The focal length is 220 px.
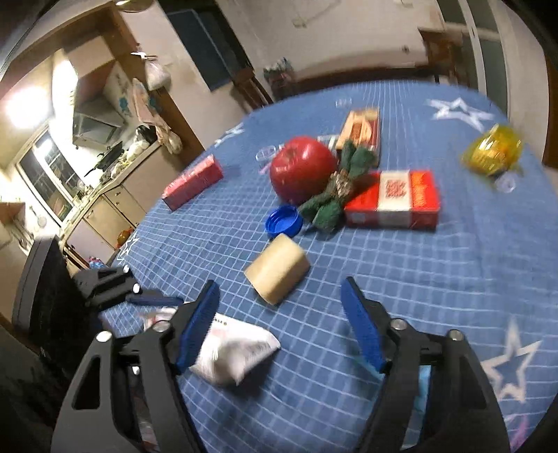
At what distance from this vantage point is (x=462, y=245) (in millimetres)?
133

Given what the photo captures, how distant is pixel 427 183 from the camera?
0.166 m

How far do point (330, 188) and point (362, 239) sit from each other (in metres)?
0.056

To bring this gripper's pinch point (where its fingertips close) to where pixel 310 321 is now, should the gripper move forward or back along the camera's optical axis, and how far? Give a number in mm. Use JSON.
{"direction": "forward", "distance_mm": 28}

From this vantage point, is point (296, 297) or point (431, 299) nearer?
point (431, 299)

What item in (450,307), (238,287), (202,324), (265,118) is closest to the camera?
(202,324)

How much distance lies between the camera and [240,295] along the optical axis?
201mm

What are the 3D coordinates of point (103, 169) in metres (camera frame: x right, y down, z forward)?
(-1.844, -0.634, 1.578)

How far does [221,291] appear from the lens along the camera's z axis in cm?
21.3

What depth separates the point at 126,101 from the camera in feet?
4.196

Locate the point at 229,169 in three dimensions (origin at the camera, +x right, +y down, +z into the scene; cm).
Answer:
(-10.5, -12.3, 41.2)

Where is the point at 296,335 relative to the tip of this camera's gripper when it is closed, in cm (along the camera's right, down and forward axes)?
(1.1, 4.5, 2.4)

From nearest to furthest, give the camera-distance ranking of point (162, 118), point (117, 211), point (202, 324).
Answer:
point (202, 324), point (162, 118), point (117, 211)

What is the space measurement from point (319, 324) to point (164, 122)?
5.354 feet

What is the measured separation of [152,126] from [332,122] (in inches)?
66.41

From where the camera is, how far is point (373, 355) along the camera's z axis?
0.220 ft

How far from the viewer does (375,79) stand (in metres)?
0.715

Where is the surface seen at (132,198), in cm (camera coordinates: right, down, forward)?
(-113.0, -24.4, 132.3)

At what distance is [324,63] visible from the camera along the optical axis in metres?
1.201

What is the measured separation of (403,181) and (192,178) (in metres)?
0.356

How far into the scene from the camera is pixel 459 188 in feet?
0.548

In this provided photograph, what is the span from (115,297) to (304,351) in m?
0.184

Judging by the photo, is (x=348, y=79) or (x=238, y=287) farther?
(x=348, y=79)

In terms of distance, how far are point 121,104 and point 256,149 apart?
199.1 cm

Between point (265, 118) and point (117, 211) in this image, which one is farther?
point (117, 211)

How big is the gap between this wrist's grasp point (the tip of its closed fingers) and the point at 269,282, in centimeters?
4.1

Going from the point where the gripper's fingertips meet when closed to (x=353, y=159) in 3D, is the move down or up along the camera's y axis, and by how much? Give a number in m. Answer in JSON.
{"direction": "up", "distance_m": 0.104}
